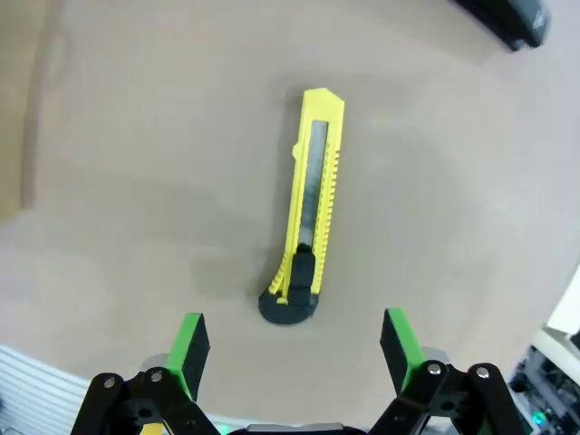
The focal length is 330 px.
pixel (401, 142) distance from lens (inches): 7.2
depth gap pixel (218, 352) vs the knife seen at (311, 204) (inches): 1.4
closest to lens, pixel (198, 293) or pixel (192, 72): pixel (192, 72)
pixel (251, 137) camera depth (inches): 6.9
